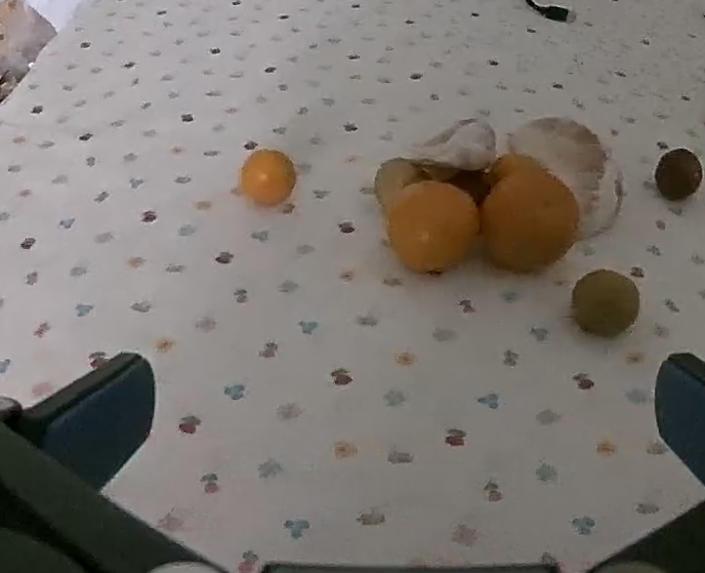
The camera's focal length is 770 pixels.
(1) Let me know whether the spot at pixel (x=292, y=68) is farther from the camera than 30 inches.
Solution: no
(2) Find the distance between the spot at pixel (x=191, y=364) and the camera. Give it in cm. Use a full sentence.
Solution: Measured from the camera, the spot at pixel (x=191, y=364) is 27.0 centimetres away.
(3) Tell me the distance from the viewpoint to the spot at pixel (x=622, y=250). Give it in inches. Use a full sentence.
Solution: Along the camera's viewing axis, the spot at pixel (x=622, y=250) is 13.1 inches out.
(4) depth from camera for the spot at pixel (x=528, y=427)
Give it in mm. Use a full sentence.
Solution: The z-distance from the camera to the spot at pixel (x=528, y=427) is 256 millimetres.
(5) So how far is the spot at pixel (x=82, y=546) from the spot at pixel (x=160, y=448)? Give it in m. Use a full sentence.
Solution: As the crow flies, the spot at pixel (x=82, y=546) to the spot at pixel (x=160, y=448) is 0.179 metres.
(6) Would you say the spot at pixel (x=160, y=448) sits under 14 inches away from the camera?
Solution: yes
